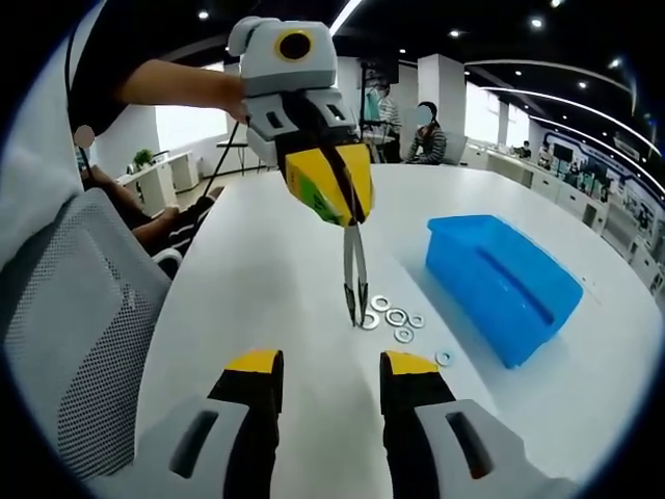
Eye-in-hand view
[request] what's the gap in depth from point 461,395 to the washers at 395,317
[reply] My estimate is 0.067 metres.
[request] Say the depth of point 262,266.
[reply] The depth is 0.237 metres.
[request] Could you estimate how far point 366,412 is from the camera?
[reply] 0.110 metres from the camera.
[request] The washers at 395,317 is how far from point 398,228?
[reply] Just about 0.166 metres.
[request] please estimate depth for point 398,228
[reply] Maybe 0.308 metres.
